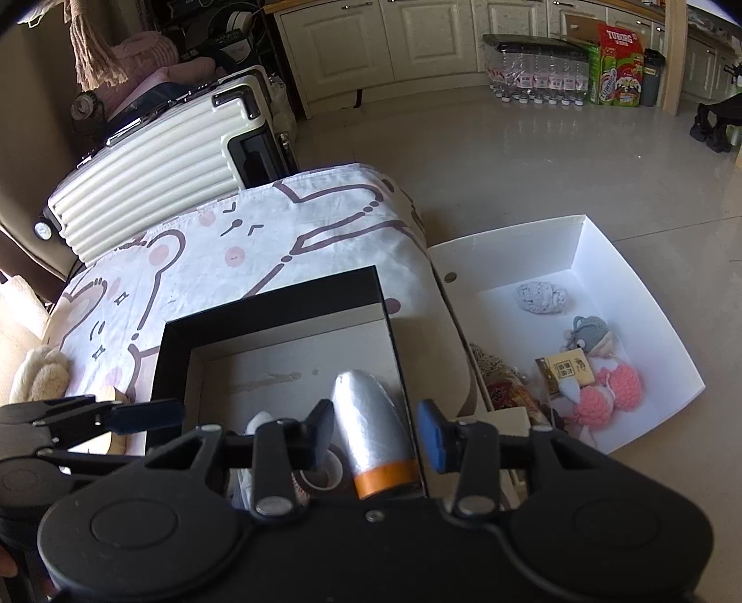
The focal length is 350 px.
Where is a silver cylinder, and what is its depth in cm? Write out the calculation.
Position in the image: (371, 417)
Endpoints: (342, 441), (407, 422)
Size in the image = sqrt((407 - 342)**2 + (441 - 422)**2) = 68 px
Actual size ~ 4.8 cm
Distance from the camera = focal length * actual size / size in the image = 350 * 4.8 / 68 = 24.7 cm
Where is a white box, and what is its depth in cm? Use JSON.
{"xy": [510, 232], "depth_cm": 45.5}
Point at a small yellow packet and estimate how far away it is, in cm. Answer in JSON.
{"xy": [566, 368], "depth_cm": 40.4}
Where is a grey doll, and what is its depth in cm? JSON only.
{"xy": [589, 331], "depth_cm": 41.5}
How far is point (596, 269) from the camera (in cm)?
44.7
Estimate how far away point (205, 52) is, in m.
0.753
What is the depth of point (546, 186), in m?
0.694
